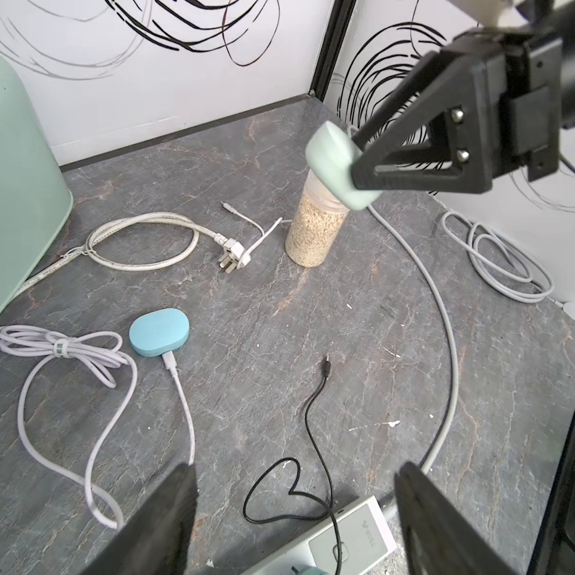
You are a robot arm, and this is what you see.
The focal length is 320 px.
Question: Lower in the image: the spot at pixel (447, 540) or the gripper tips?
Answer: The spot at pixel (447, 540) is lower in the image.

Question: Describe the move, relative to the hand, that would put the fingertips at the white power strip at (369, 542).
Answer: You'd move 0.066 meters to the right, 0.228 meters down and 0.098 meters forward.

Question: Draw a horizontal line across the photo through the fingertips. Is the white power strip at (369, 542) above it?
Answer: No.

